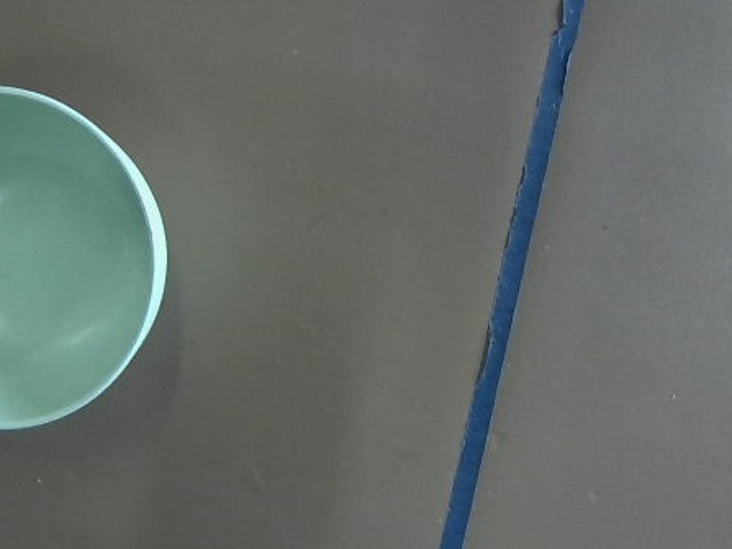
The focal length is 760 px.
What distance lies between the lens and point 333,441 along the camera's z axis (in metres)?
0.354

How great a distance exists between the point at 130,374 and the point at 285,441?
80 mm

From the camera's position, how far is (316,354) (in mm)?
351

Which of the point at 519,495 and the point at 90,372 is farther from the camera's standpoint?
the point at 519,495

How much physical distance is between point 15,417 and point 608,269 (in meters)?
0.259

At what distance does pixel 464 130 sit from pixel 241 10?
0.376 ft

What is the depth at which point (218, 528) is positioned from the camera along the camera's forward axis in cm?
36.2

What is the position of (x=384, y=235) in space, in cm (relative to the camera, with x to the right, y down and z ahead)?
(0.8, -1.8, 34.3)

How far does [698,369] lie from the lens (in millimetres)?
335

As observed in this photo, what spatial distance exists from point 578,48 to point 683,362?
0.147 metres

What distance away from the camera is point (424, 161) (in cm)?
33.8

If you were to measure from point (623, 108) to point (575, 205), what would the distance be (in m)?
0.047

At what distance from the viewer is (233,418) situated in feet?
1.172

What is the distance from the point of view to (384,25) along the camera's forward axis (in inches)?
13.17

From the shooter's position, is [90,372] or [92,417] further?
[92,417]

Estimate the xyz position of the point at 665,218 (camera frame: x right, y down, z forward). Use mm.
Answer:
(132, -25, 331)

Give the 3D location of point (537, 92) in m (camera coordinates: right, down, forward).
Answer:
(0.076, -0.081, 0.331)

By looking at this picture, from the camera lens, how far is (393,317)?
1.135ft

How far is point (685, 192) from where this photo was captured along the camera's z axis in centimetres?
32.9

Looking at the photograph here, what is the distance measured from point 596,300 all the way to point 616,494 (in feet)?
0.289
